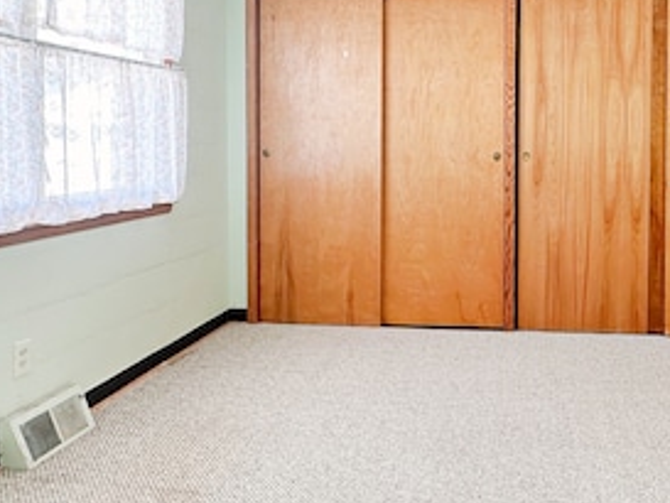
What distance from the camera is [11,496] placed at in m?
2.34

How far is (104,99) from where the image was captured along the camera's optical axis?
9.09ft

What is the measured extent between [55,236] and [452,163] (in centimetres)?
206

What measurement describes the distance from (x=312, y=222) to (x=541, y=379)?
1.67 m

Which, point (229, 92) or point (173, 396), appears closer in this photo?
point (173, 396)

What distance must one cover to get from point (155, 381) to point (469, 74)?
228 cm

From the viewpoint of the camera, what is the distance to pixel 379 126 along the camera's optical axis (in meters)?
3.76

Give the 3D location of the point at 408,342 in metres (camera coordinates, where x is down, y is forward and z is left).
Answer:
(0.49, 3.68, -0.44)

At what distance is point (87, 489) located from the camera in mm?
2344

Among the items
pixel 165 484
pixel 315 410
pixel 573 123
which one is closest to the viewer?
pixel 165 484

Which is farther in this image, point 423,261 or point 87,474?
point 423,261

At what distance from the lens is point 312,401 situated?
2.94 meters

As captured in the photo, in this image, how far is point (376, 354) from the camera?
3.50 m

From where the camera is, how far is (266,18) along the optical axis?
3.86 metres

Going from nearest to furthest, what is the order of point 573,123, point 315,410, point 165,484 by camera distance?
1. point 165,484
2. point 315,410
3. point 573,123

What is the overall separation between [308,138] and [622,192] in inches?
74.3

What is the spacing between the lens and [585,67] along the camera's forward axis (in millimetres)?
3394

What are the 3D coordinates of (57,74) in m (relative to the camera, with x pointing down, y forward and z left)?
(-0.67, 2.52, 0.98)

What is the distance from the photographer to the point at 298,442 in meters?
2.57

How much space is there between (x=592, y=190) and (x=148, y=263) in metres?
2.38

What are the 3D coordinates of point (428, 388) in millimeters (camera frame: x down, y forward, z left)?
(603, 2988, -449)

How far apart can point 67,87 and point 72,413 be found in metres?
1.23

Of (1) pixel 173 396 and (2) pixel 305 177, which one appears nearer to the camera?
(1) pixel 173 396
